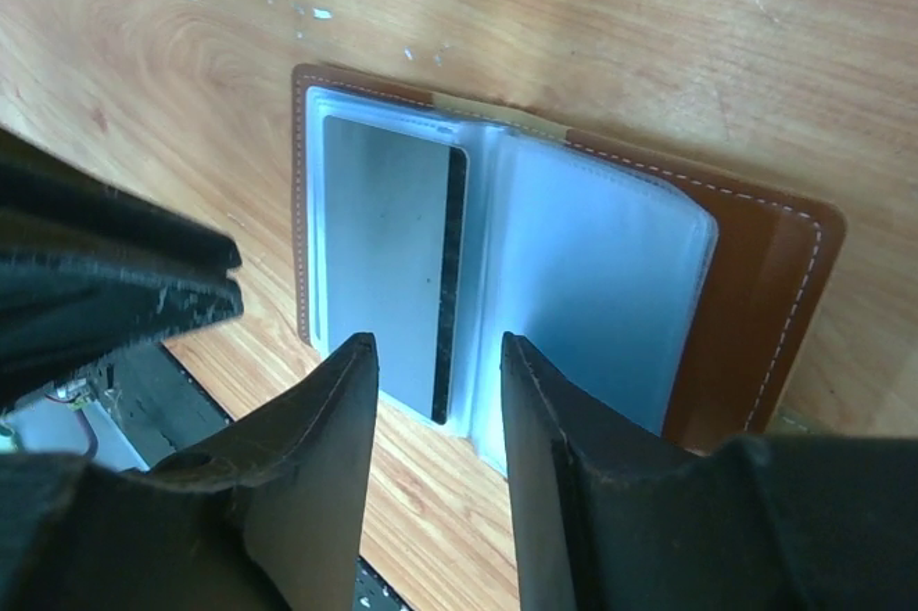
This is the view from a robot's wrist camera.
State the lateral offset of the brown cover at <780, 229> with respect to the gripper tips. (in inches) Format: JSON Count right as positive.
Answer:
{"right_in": 2.8}
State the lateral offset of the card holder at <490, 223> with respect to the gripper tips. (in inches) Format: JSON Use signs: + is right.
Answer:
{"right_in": 0.7}
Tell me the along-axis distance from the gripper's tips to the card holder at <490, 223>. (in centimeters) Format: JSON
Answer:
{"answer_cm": 2.3}
